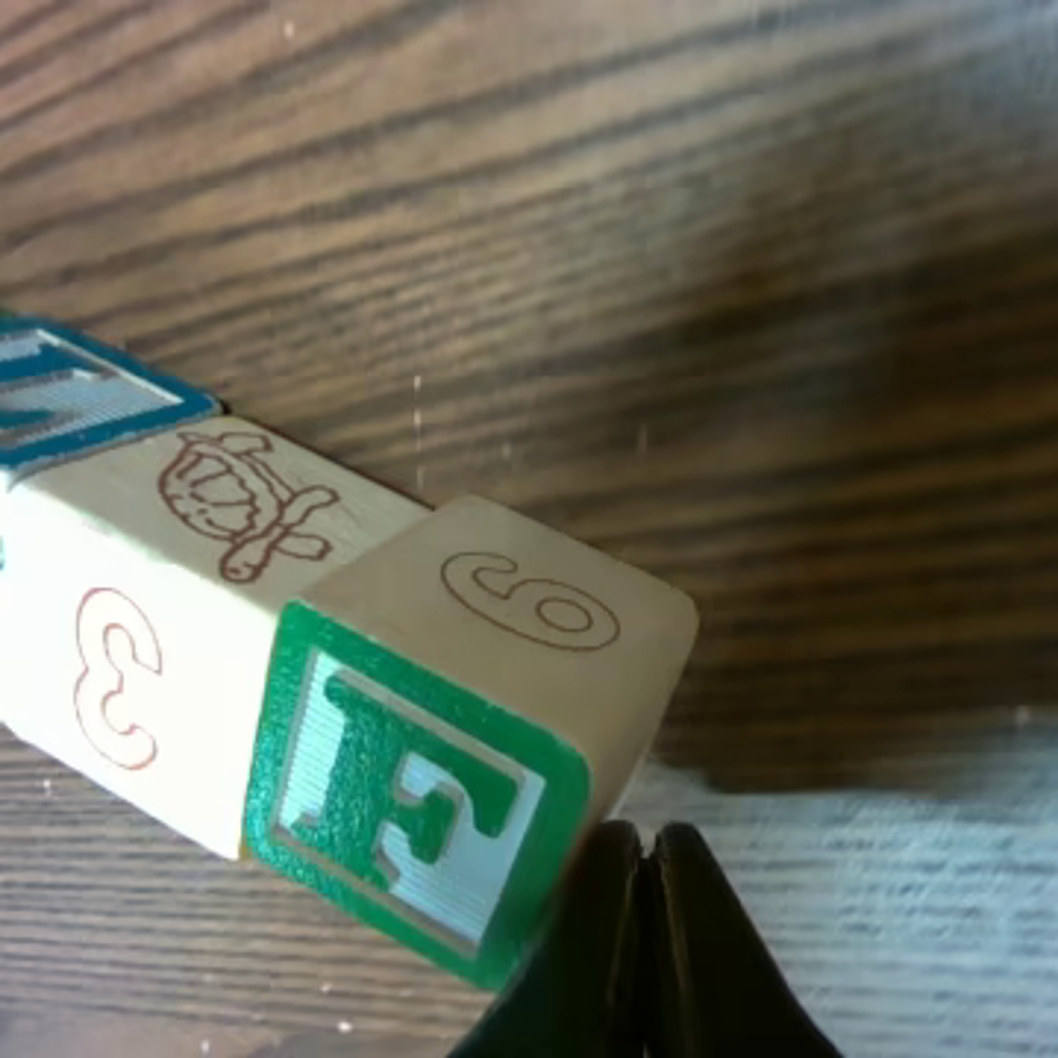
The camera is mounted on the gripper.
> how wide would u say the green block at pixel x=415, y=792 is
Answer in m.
0.029 m
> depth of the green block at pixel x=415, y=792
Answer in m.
0.080 m
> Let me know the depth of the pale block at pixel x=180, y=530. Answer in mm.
87 mm
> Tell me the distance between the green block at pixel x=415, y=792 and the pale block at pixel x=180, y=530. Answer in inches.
1.3 in
